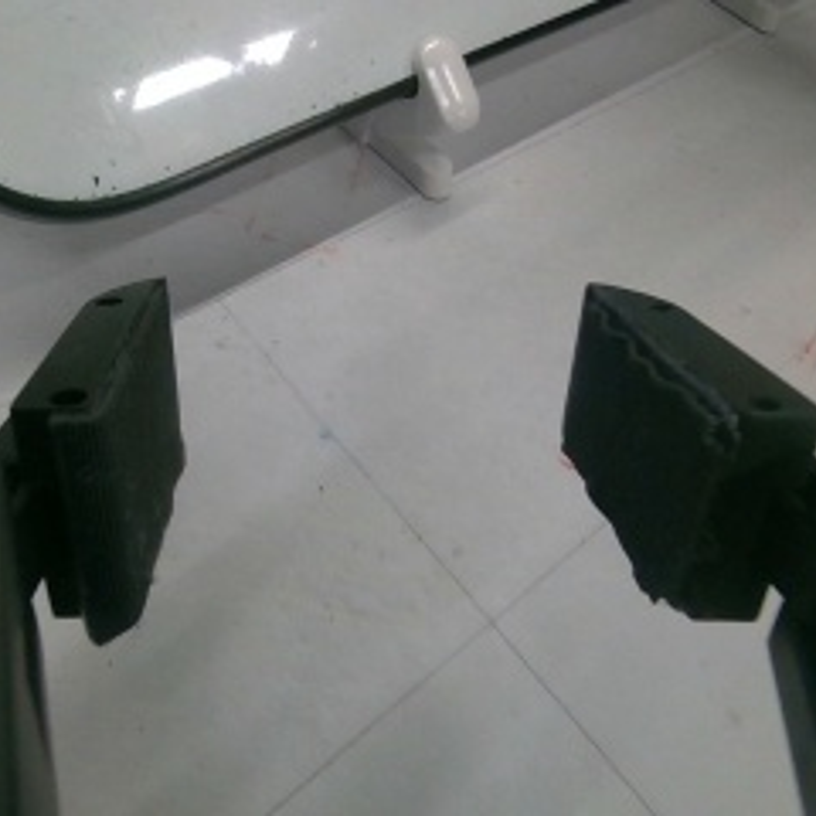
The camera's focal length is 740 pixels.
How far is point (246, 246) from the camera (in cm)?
18.3
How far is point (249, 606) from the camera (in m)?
0.137
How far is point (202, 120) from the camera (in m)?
0.152
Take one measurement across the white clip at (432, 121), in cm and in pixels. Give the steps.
Actual size ≈ 3.2 cm
Endpoints: (400, 171), (467, 69)
Size in the image = √((467 - 400)² + (171 - 69)²) = 122 px
